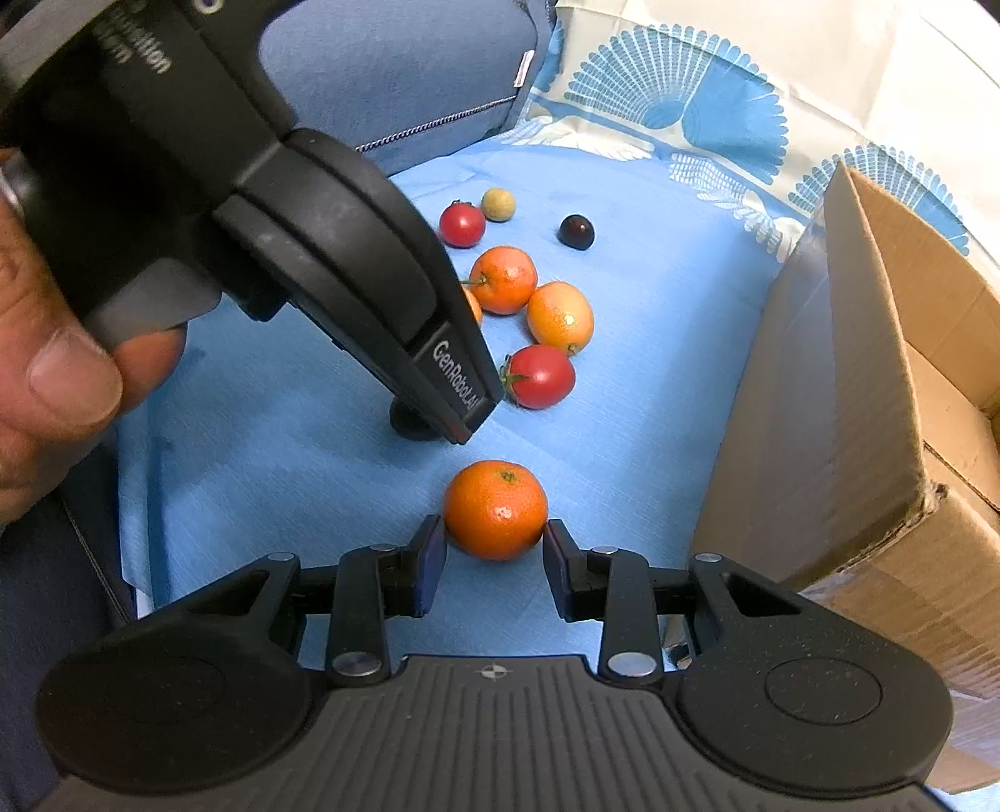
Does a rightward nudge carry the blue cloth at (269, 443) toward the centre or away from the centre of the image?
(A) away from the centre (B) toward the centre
B

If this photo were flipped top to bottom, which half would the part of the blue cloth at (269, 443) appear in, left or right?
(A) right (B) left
B

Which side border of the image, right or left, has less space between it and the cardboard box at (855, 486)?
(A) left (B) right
B

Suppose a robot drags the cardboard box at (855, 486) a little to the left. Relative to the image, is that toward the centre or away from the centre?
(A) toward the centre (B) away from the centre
A

